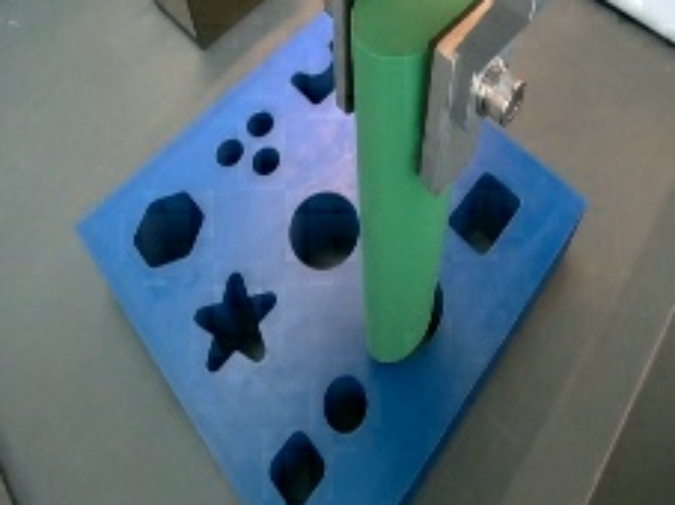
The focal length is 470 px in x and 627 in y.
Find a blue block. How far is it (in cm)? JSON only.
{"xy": [322, 464], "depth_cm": 23.6}
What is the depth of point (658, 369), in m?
0.29
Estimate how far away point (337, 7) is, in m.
0.13
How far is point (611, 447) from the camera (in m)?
0.28
